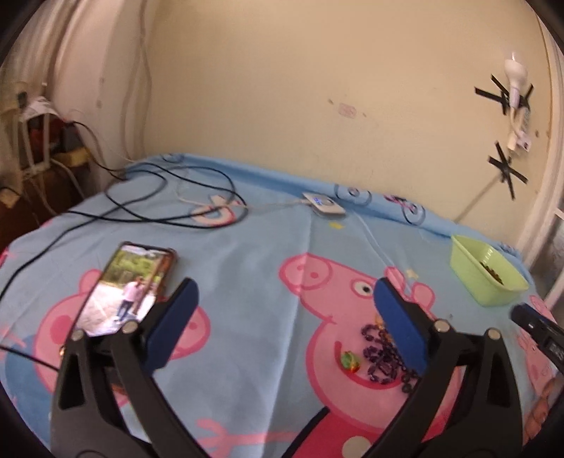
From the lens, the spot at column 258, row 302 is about 19.5 centimeters away.
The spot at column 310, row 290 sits 22.4 centimeters from the camera.
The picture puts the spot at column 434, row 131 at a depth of 38.1 centimeters.
